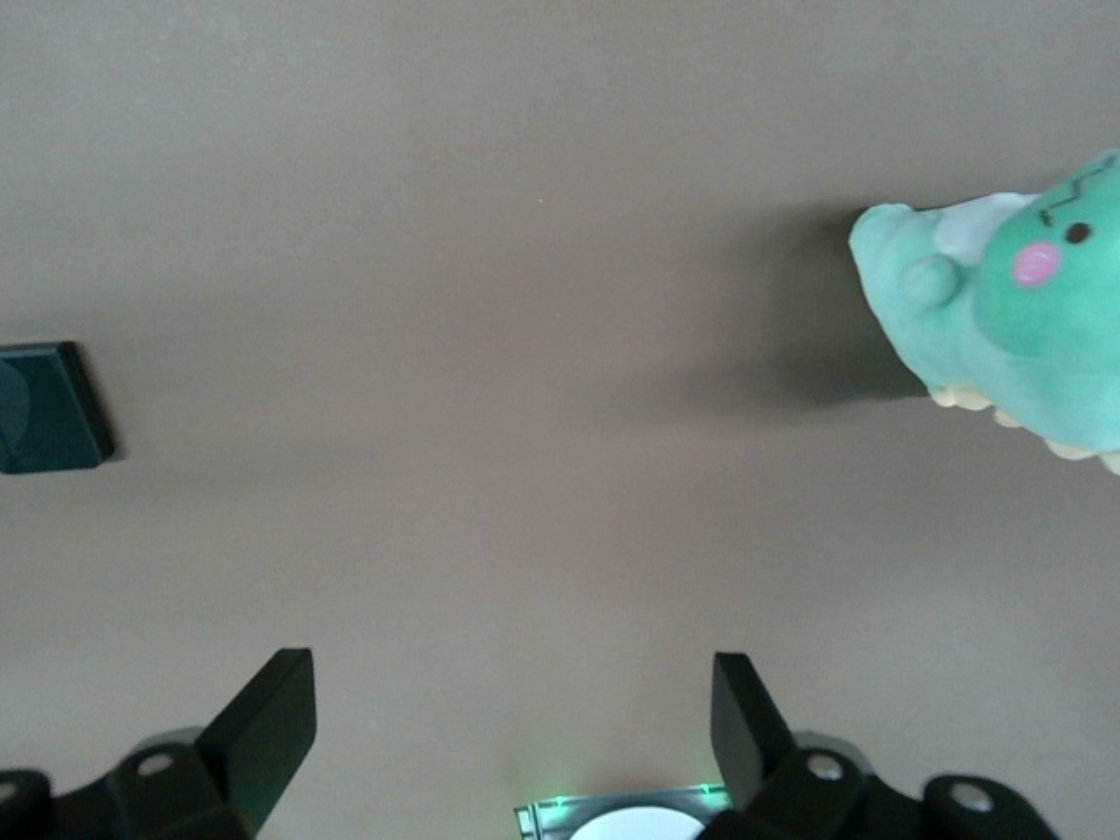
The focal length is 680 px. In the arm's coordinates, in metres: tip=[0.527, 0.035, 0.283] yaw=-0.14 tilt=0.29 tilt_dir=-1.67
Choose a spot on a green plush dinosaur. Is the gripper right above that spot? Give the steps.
Green plush dinosaur: pixel (993, 293)
Spot straight below the gripper: (535, 336)
Gap right in the image ≈ 0.202 m
Gap up in the image ≈ 0.054 m
Image right, in the arm's axes = (cos(yaw), sin(yaw)) = (cos(-0.14), sin(-0.14)) = (0.990, -0.140)
Image up, in the arm's axes = (-sin(yaw), cos(yaw)) = (0.140, 0.990)
Move = gap right · image right + gap up · image up = 0.202 · (0.990, -0.140) + 0.054 · (0.140, 0.990) = (0.208, 0.025) m
Goal = tip + move = (0.527, 0.035) + (0.208, 0.025) = (0.735, 0.060) m
Length of the move = √(0.208² + 0.025²) = 0.209 m
Lined up (within 0.02 m)? 0.209 ≥ 0.02, so no
